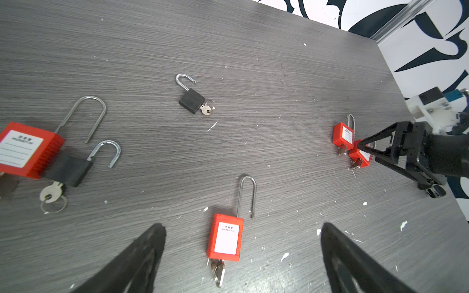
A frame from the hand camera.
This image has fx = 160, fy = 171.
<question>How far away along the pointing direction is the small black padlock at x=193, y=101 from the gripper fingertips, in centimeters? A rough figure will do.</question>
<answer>20</answer>
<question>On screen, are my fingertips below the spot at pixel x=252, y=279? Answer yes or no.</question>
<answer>No.</answer>
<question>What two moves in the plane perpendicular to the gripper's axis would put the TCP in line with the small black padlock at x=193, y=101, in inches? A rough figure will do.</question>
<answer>left: 3 and up: 1</answer>
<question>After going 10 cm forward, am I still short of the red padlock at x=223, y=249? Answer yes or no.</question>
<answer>No.</answer>
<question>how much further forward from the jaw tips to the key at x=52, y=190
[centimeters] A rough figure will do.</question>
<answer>7</answer>
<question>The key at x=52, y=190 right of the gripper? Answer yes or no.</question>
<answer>No.</answer>
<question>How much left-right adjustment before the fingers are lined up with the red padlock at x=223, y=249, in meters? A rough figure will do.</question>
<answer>left: 0.02</answer>
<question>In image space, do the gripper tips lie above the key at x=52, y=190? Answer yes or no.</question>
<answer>No.</answer>
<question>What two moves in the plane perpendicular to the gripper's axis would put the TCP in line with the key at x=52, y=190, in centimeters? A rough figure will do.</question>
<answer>left: 20 and down: 3</answer>
